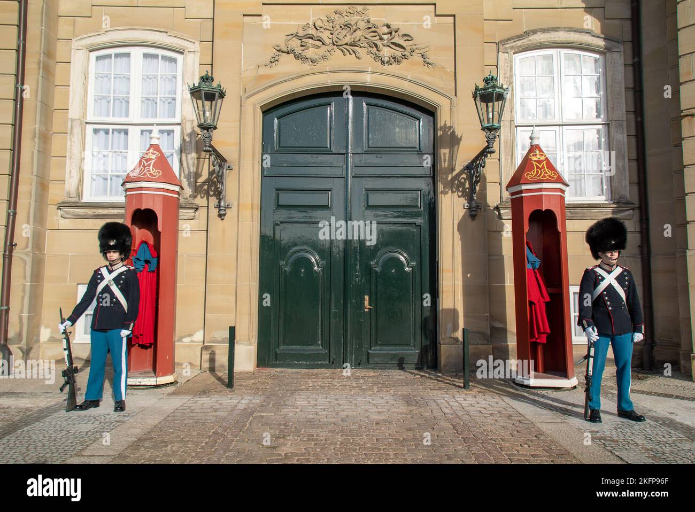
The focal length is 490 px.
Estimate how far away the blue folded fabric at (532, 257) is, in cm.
698.0
